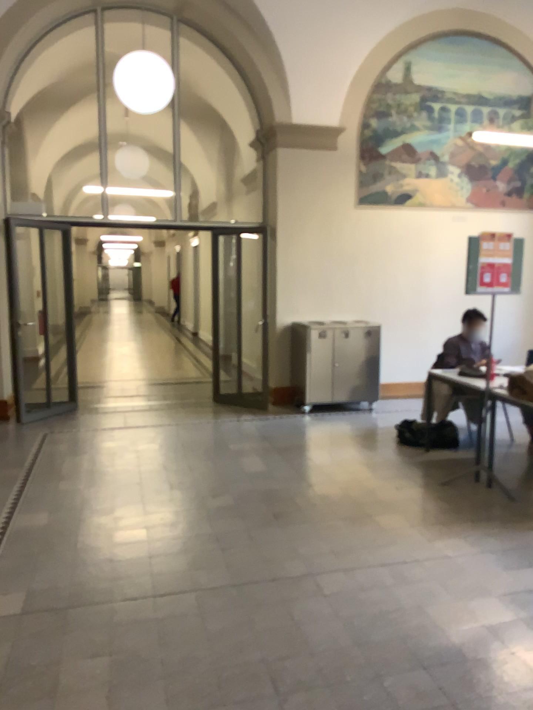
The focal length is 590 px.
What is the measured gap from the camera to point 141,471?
452cm

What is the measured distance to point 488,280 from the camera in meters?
4.04

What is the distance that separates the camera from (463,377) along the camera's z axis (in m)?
4.64

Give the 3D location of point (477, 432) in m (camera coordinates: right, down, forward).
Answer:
(1.58, 0.64, 4.36)

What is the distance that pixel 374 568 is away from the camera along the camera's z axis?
3.08 metres

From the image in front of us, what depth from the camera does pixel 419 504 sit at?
3928 millimetres

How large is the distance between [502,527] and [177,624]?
82.4 inches

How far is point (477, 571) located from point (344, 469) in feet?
5.44

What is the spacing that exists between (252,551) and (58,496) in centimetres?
156

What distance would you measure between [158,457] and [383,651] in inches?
110

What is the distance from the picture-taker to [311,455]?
4.95 m

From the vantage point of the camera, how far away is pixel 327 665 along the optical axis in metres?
2.33

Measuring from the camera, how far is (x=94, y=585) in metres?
2.92

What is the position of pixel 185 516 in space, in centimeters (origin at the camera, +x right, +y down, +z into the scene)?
(-51, 108, 374)

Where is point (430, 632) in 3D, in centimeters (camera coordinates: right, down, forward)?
(71, 123, 253)

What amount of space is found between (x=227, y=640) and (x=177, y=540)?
99 cm

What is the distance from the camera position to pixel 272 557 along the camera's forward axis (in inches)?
126
